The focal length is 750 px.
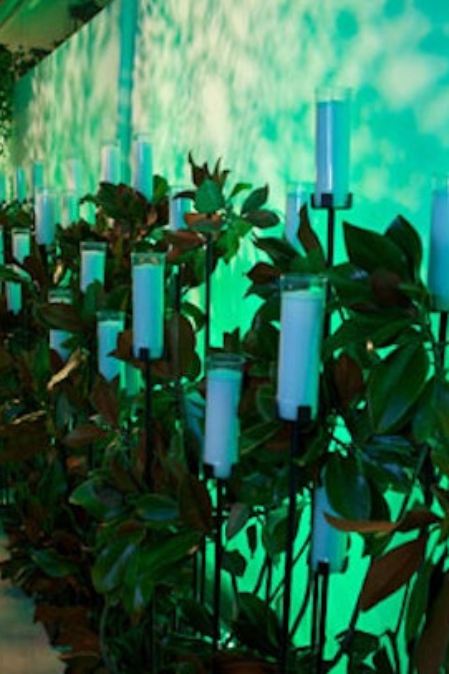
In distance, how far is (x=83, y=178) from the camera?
12.0 feet

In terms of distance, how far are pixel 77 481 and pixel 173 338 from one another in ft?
2.41

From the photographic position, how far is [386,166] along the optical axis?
4.80 ft

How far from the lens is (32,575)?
1935 millimetres

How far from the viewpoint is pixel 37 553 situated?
5.55 ft

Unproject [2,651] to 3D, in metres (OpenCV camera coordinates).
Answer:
(-0.57, 0.81, 1.92)

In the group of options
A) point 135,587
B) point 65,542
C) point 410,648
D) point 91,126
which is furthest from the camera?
point 91,126

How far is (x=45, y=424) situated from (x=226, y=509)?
75cm

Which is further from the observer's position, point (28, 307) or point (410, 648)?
point (28, 307)

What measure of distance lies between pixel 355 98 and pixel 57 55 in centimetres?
310

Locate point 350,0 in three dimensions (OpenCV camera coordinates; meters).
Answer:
(0.26, -0.69, 1.55)

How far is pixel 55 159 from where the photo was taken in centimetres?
427

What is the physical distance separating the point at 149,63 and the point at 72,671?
215 cm

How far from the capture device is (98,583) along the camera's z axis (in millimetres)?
1120

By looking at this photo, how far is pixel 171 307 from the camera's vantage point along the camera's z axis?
1739mm

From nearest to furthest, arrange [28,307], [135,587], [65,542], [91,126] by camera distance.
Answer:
[135,587], [65,542], [28,307], [91,126]

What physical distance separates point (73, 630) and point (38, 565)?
0.27 m

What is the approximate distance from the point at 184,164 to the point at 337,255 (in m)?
0.82

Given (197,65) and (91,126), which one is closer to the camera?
(197,65)

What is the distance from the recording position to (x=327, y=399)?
894 millimetres

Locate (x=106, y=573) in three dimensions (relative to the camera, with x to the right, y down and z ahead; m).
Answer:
(-0.18, 0.35, 1.12)

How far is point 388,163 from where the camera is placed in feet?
4.78

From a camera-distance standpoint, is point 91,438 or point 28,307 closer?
point 91,438
